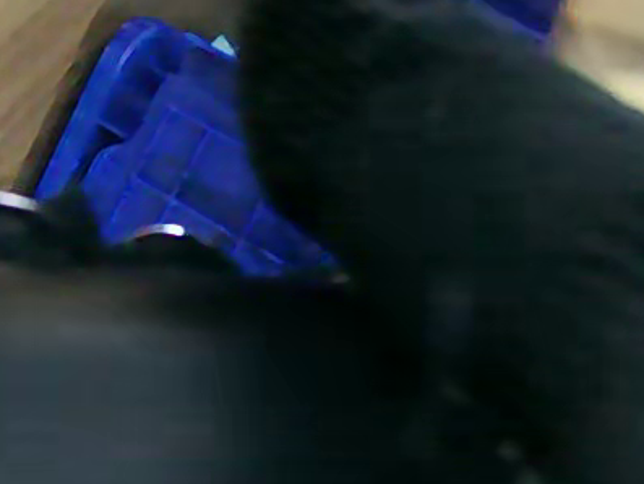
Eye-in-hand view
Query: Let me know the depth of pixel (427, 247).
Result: 6.9 cm.
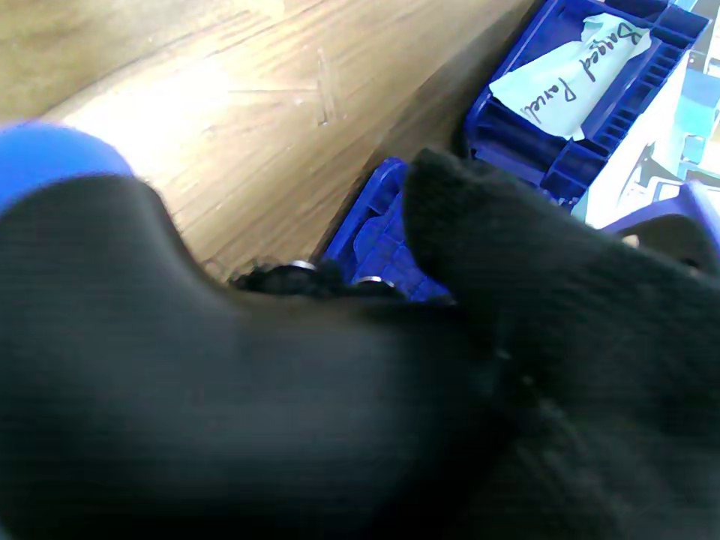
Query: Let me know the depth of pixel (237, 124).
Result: 19.1 cm.
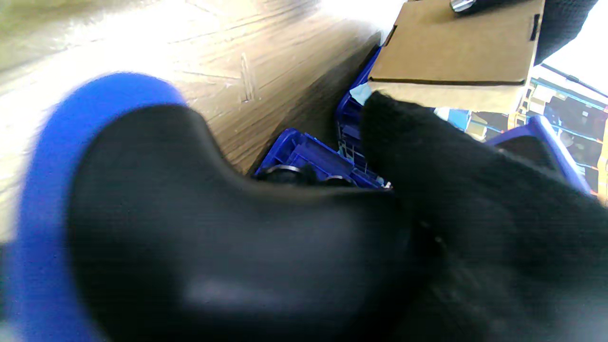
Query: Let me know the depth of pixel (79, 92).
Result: 12.7 cm.
